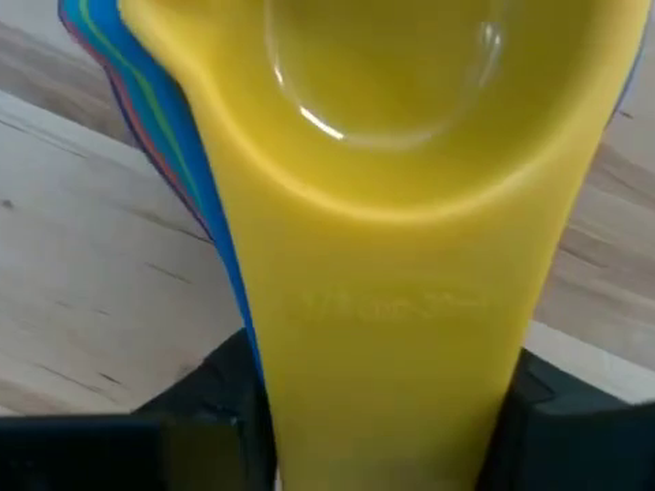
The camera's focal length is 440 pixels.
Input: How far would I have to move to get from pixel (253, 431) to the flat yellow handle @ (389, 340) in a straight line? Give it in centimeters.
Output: approximately 2.5 centimetres
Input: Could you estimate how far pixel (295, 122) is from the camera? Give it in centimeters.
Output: approximately 6.4 centimetres
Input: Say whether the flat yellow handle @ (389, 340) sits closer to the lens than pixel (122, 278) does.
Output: yep
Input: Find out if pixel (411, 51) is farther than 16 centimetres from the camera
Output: nope
